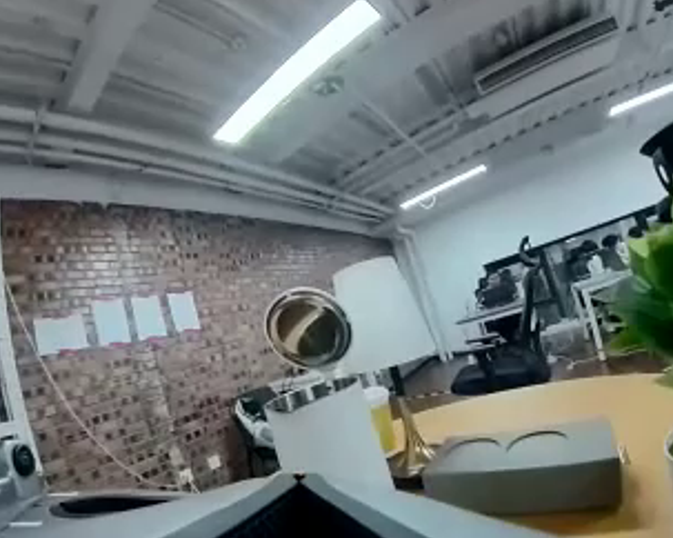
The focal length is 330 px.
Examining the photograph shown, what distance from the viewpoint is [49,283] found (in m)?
1.65

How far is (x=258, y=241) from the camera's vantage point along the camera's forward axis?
3327 mm

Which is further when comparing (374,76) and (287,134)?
(287,134)

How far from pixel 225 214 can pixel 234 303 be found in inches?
34.81

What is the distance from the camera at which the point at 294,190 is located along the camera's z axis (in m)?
3.49

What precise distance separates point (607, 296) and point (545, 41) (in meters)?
2.92

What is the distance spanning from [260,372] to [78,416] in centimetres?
150.8

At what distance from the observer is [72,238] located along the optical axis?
1.85 m

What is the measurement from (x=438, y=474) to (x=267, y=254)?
310.9 centimetres

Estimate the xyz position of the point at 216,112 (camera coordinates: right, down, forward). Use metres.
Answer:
(-0.976, -1.337, 2.634)

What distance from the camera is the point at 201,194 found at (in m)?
2.94

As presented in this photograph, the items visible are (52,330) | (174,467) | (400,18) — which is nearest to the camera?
(52,330)

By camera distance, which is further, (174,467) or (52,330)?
(174,467)

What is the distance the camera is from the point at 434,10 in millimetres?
2161

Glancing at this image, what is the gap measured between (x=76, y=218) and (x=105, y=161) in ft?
1.47

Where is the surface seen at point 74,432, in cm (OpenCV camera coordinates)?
(-150.5, 91.0, 145.5)

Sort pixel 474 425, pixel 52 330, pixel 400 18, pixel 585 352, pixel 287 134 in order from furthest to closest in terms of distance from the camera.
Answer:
pixel 585 352, pixel 287 134, pixel 400 18, pixel 52 330, pixel 474 425

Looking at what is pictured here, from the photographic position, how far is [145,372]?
1.96 metres

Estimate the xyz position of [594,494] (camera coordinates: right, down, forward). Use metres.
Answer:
(0.304, 0.245, 0.287)

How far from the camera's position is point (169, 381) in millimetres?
2078

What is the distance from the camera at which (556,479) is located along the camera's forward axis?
1.027ft

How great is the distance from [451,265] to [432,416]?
15.621 feet

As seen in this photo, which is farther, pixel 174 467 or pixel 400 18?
pixel 400 18
